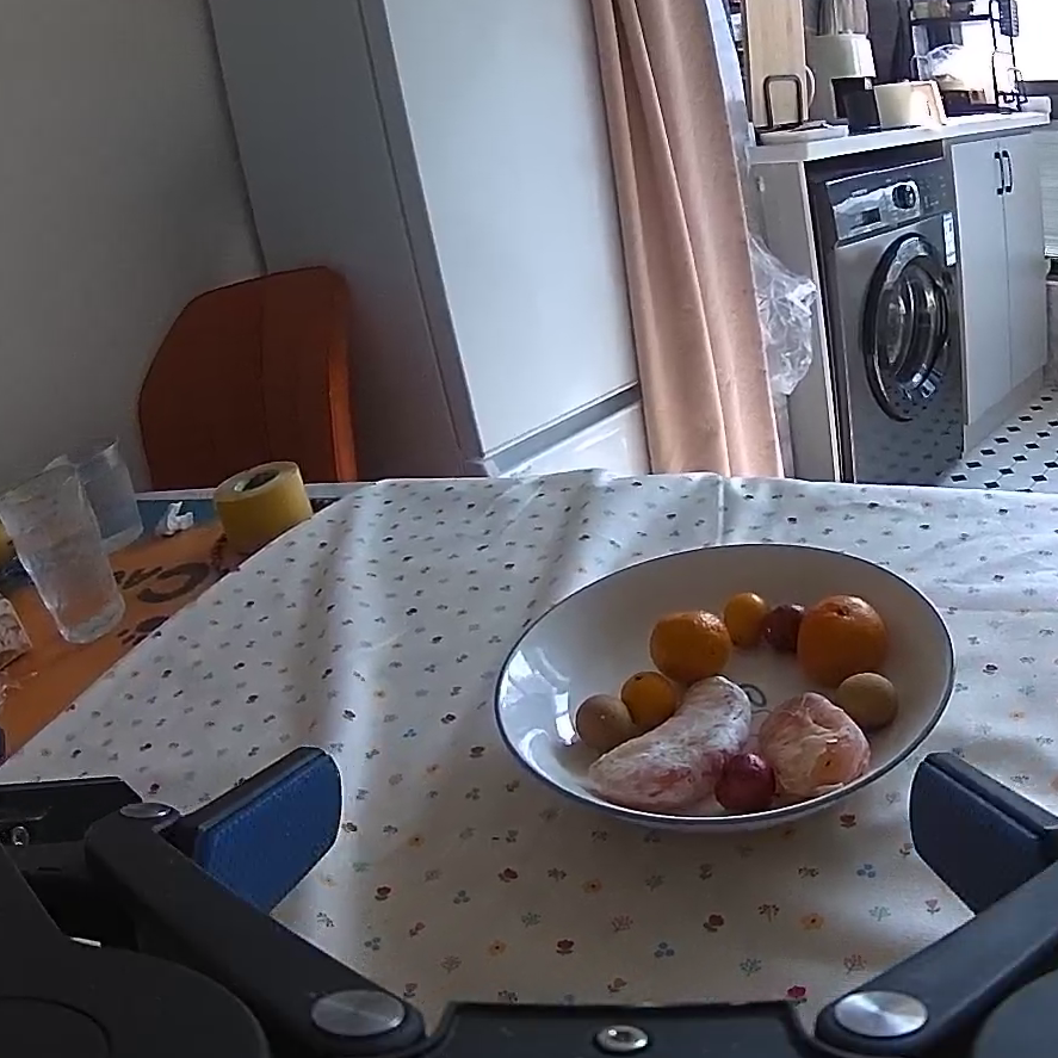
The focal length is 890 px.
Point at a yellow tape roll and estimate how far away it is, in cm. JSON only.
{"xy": [260, 501], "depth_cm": 68.5}
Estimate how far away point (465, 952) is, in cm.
31.1
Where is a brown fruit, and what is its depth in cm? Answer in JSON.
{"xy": [784, 624], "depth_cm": 43.2}
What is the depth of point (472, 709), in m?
0.454
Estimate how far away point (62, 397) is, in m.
1.239
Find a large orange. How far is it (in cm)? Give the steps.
Pixel: (843, 636)
Edges: (797, 655), (883, 622)
Size in pixels = √((883 − 797)² + (655 − 622)²) = 92 px
Real size ≈ 4.3 cm
Depth = focal length × real size ÷ size in pixels = 890 × 4.3 ÷ 92 = 41.6 cm
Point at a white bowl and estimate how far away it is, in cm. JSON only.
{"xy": [585, 647], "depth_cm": 45.0}
